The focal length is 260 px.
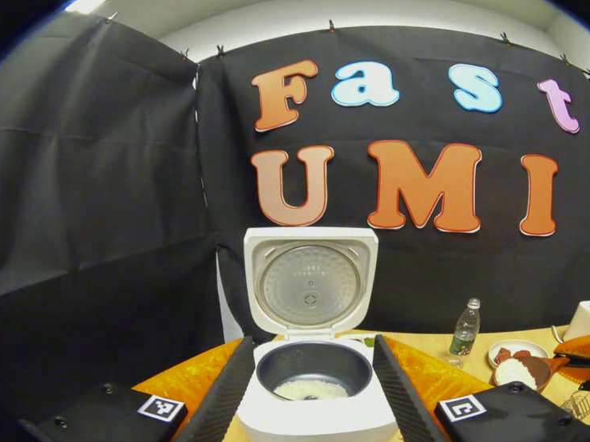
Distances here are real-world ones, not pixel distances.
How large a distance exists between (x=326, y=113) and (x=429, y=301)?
83.6cm

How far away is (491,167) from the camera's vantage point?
1.986 ft

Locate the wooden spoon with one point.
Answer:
(517, 371)

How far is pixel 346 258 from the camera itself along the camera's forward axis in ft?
1.512

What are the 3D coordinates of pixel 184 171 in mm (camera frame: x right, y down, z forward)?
(-454, -233, 960)

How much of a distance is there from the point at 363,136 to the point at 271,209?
0.468 meters

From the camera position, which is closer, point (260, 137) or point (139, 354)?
point (139, 354)

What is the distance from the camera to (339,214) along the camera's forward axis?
2.819 ft

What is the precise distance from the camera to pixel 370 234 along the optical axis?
446 millimetres

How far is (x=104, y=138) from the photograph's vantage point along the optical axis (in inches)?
23.61

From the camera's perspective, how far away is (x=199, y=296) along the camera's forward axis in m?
0.981

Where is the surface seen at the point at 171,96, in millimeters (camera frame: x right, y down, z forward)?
(-554, -635, 917)

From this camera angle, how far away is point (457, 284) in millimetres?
691

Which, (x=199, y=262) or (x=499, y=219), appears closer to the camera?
(x=499, y=219)

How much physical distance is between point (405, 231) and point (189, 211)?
31.69 inches

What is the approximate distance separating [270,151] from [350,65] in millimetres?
506

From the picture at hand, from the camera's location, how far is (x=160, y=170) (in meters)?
0.829

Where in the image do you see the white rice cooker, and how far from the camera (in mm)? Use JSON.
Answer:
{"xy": [316, 427], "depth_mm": 216}

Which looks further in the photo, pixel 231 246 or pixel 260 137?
pixel 231 246
